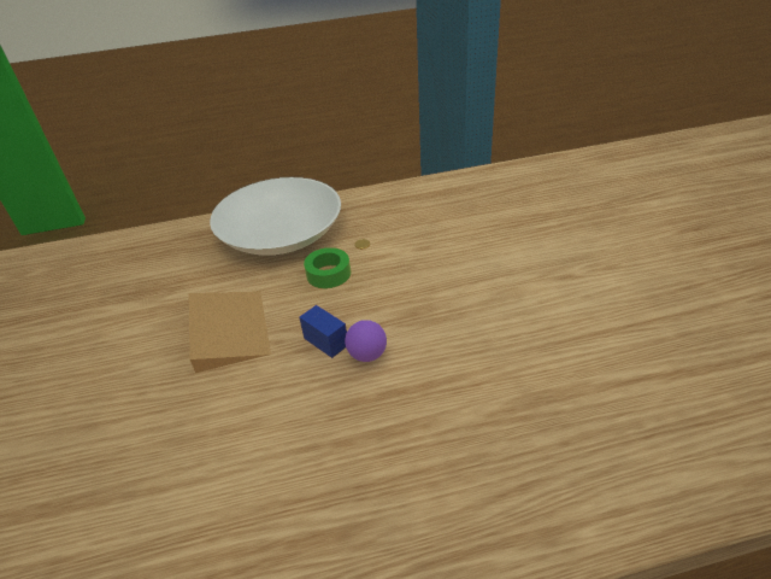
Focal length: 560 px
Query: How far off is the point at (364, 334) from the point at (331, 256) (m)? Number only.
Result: 0.16
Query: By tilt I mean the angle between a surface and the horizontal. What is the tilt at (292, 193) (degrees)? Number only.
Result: 46
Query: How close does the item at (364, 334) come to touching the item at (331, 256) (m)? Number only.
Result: 0.09
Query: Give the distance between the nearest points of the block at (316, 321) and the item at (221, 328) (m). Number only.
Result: 0.03
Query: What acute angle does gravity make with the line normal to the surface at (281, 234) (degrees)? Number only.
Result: 0
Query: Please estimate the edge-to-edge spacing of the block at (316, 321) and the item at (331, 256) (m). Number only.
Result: 0.06
